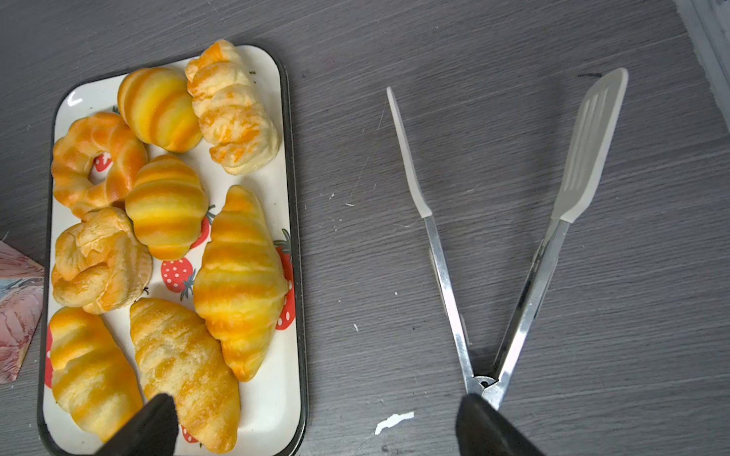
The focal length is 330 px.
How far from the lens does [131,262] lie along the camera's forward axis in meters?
0.277

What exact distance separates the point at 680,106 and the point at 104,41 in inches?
21.83

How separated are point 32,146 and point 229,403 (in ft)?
1.187

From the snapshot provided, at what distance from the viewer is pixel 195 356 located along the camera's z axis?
0.253 metres

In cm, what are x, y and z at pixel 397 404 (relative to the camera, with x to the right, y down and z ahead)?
(2.4, 13.1, 27.6)

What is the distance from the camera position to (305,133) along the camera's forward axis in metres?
0.308

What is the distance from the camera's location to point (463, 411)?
96 mm

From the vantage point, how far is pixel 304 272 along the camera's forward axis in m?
0.295

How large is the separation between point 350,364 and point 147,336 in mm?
172

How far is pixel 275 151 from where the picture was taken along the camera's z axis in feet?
0.953

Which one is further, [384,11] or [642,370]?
[384,11]

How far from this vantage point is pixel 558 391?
0.268m

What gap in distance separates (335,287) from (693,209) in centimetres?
27.0

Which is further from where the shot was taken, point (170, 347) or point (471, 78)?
point (471, 78)

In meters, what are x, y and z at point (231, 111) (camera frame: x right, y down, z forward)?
(-0.114, -0.091, 0.265)

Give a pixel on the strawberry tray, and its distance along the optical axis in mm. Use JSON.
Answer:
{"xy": [271, 408], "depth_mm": 277}

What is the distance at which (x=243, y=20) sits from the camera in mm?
329
